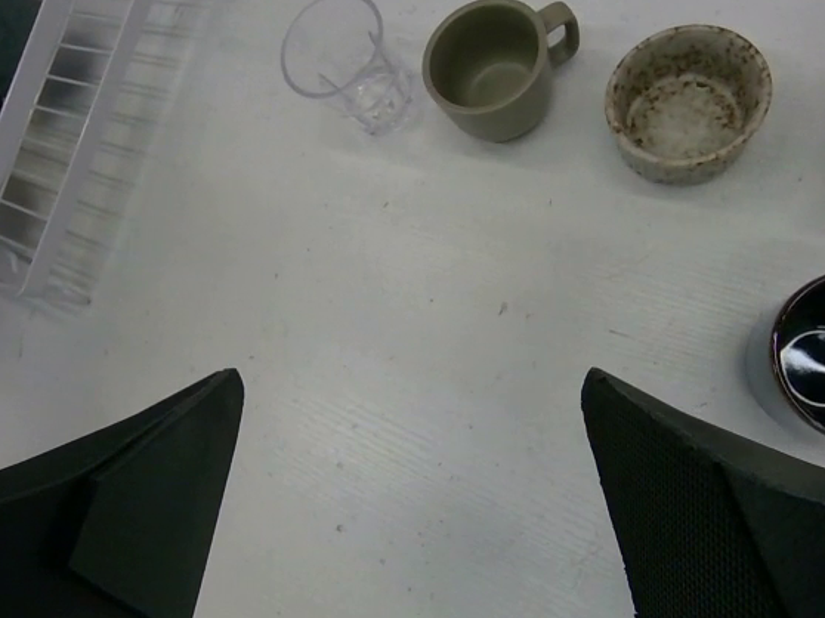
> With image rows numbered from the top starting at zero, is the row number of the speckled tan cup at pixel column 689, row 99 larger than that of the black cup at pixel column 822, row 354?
No.
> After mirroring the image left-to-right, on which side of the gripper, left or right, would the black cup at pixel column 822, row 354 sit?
Left.
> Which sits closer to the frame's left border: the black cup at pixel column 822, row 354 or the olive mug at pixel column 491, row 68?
The olive mug.
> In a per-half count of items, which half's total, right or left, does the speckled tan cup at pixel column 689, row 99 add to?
Right.
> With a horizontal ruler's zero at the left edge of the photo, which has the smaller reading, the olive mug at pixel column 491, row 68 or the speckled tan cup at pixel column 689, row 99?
The olive mug.
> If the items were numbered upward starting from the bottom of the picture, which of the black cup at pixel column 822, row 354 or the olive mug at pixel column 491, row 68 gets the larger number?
The olive mug.
